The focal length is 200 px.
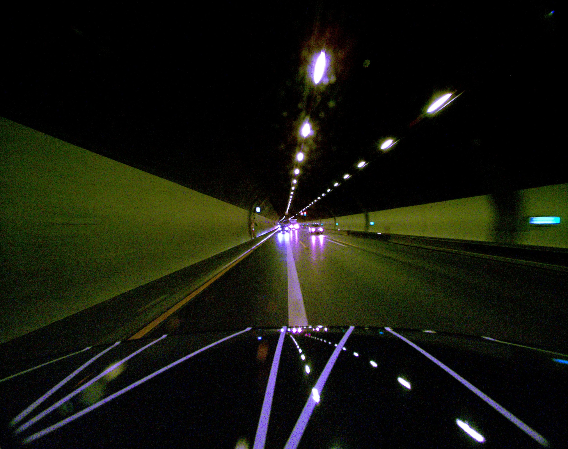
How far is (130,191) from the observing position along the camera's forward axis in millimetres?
5008

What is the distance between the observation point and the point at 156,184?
19.3ft

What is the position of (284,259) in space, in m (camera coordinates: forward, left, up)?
(9.46, 0.03, -1.57)

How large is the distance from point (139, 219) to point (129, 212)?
0.39 metres

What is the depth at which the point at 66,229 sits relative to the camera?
11.8ft

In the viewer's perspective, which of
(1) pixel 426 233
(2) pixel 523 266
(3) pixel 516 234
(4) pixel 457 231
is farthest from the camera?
(1) pixel 426 233

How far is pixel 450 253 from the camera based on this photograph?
360 inches

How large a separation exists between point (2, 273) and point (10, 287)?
0.21 metres

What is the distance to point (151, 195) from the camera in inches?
227

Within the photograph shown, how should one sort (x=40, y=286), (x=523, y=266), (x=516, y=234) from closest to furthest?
1. (x=40, y=286)
2. (x=523, y=266)
3. (x=516, y=234)

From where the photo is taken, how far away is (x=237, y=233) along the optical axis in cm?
1588

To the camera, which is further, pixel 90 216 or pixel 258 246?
pixel 258 246

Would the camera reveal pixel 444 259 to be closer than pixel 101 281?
No

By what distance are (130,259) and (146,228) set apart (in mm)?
1070

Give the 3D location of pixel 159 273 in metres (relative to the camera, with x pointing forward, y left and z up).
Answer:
(5.81, 3.67, -1.34)

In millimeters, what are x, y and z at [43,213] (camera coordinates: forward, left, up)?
(3275, 3969, 212)

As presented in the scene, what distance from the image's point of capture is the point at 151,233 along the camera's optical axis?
584 centimetres

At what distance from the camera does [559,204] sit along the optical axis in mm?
9365

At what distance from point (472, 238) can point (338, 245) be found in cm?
904

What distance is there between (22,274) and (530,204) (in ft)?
60.6

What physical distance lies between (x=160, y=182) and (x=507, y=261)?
1149 centimetres

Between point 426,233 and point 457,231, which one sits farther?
point 426,233

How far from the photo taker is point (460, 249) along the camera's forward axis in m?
8.58
